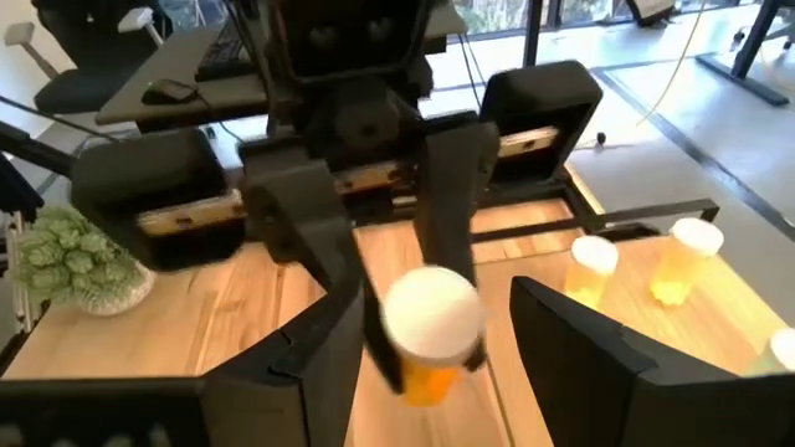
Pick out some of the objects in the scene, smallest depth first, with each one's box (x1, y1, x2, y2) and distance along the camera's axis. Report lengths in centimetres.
- green succulent plant: [10, 206, 144, 304]; 42.7 cm
- black computer mouse: [142, 79, 198, 106]; 81.7 cm
- black office chair: [5, 0, 173, 114]; 209.9 cm

